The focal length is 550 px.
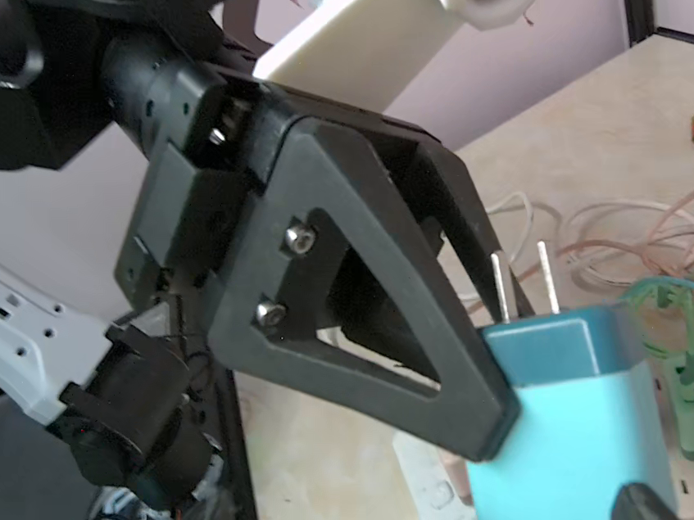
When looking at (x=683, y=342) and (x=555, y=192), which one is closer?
(x=683, y=342)

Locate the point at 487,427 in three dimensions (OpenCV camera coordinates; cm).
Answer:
(3.0, 3.2, 11.6)

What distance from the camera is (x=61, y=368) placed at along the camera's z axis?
40.8 cm

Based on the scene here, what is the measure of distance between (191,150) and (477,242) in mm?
81

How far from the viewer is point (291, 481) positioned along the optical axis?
0.482 meters

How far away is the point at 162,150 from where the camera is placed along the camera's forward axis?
14.7 cm

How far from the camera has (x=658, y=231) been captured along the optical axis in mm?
483

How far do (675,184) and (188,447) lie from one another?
503 millimetres

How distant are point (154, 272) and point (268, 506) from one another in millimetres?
368

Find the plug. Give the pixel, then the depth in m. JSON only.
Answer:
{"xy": [569, 458], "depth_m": 0.110}

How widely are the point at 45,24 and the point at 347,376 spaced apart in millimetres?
165

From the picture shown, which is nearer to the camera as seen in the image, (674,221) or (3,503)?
(674,221)

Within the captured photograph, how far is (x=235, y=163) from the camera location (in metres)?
0.151

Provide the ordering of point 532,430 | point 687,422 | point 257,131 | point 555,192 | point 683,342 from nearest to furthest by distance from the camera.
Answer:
point 532,430, point 257,131, point 687,422, point 683,342, point 555,192

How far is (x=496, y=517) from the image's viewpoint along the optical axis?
0.122m

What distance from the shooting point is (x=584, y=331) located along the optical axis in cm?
10.8

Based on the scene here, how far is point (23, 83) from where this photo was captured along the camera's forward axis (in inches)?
8.16

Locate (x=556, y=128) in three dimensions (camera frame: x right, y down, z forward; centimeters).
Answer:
(27.3, -16.1, 67.0)
